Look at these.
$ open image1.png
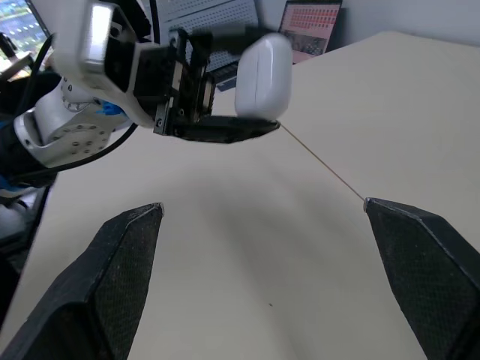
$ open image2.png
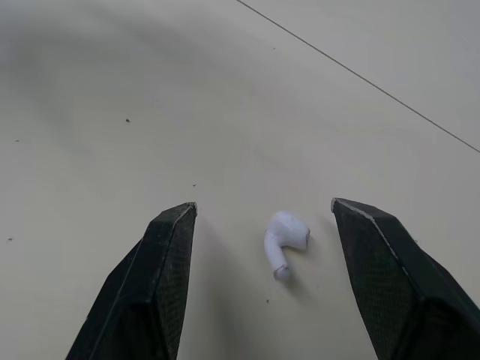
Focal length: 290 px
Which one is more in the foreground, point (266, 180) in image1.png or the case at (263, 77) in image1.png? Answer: The case at (263, 77) in image1.png.
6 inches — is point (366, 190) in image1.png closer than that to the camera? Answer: No.
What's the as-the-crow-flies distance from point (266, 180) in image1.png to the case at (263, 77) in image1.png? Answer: About 8.7 inches.
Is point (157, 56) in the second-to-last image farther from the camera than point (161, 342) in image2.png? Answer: Yes.
